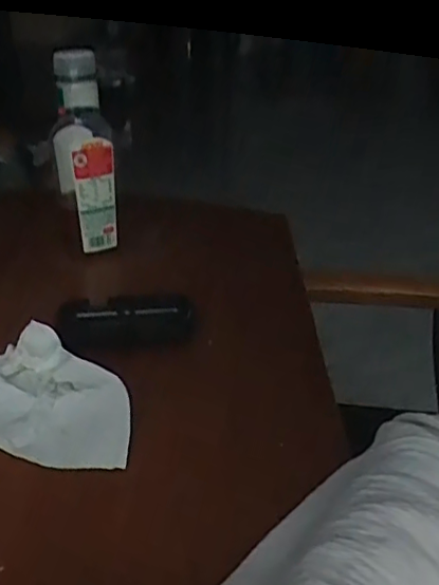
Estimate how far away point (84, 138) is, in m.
0.616
